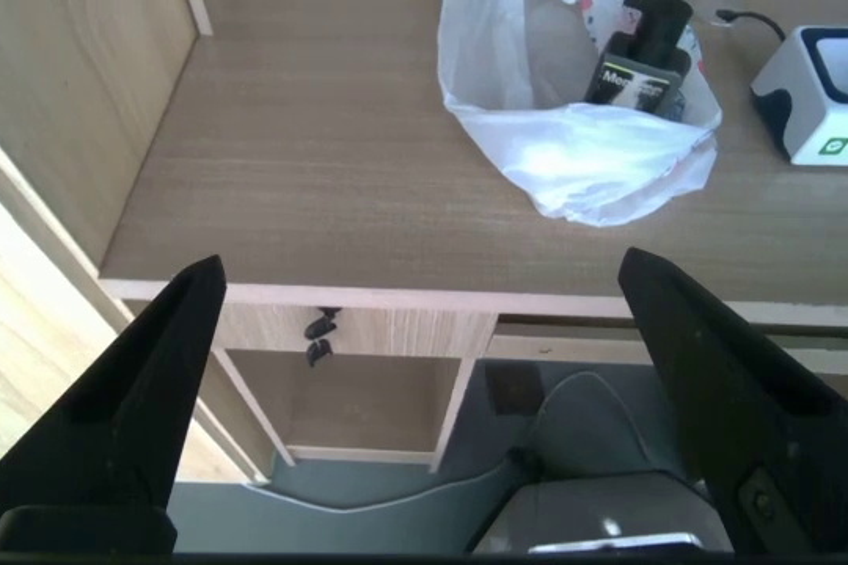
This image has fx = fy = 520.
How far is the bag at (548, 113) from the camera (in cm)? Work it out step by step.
True size ≈ 20.0 cm
Opposite edges: (453, 113), (721, 113)
Size in the image = 721 − 453 = 268 px
Distance from the camera = focal length × true size / size in the image = 520 × 20.0 / 268 = 38.8 cm
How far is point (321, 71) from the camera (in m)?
0.524
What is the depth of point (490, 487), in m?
0.978
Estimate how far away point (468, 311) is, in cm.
43.8
